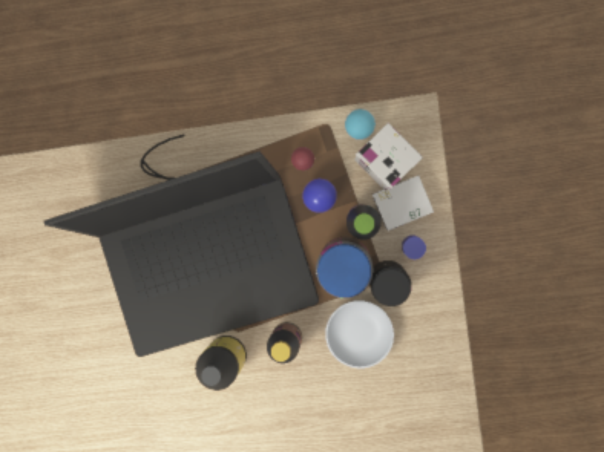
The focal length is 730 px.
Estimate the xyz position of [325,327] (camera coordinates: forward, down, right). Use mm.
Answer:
(1268, 175, 41)

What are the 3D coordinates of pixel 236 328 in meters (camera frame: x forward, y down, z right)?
(1.266, 0.177, -0.113)

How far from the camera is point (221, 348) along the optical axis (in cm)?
117.7

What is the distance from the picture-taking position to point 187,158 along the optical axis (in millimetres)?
1270

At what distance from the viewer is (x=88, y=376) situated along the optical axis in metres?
1.300

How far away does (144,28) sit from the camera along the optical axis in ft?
6.506

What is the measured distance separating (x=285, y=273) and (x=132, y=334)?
29.1cm

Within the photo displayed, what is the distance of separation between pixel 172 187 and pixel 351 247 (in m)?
0.285

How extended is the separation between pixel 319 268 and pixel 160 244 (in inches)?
12.11

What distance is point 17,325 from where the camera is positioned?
1.304 meters

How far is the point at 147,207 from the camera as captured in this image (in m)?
1.153

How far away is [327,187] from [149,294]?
14.30 inches

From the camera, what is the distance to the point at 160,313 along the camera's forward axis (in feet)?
4.171

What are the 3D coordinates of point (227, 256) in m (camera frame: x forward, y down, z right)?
(1.258, 0.053, -0.128)

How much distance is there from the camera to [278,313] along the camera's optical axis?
1258mm

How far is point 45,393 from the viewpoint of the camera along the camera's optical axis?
1307 millimetres
